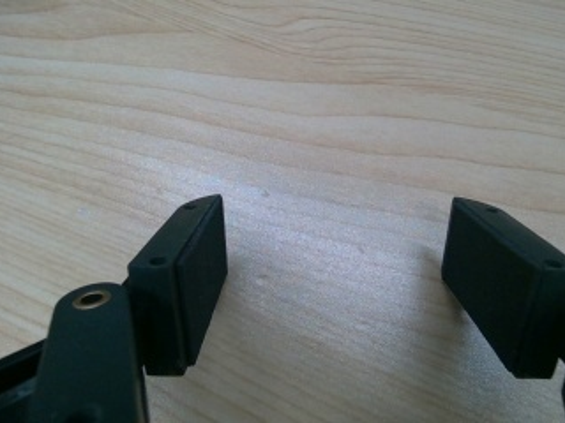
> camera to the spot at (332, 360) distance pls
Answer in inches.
The camera is 4 in from the spot at (332, 360).
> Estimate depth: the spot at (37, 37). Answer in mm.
The spot at (37, 37) sits about 160 mm away.
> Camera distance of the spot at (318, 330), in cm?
The camera is 10 cm from the spot at (318, 330).
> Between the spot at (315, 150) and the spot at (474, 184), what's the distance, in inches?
Roughly 2 in.
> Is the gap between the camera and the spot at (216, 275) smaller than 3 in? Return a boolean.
false
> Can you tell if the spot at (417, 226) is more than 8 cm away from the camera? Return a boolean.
true
